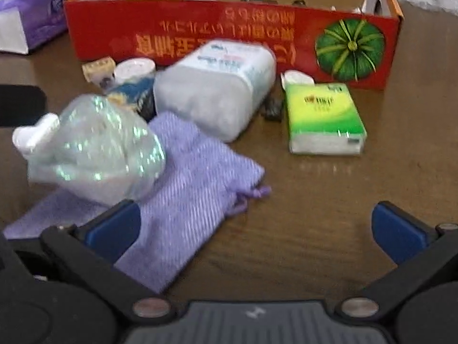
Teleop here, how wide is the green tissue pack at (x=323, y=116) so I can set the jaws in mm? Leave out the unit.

51

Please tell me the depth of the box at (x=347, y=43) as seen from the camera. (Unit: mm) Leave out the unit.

289

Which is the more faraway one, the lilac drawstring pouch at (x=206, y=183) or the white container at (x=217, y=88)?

white container

